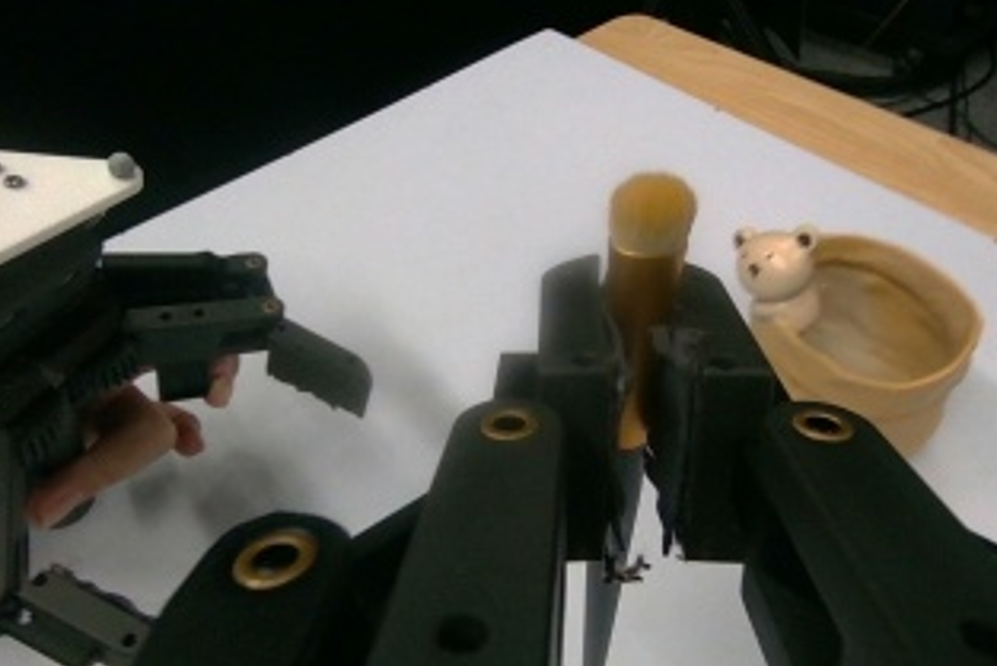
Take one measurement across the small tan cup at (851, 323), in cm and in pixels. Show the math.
Physical size ≈ 8.3 cm
Edges: (736, 264), (959, 379)
Apparent size = √((959 − 736)² + (379 − 264)²) = 251 px
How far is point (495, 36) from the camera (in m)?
1.22
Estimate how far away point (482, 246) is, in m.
0.42
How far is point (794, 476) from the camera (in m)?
0.07
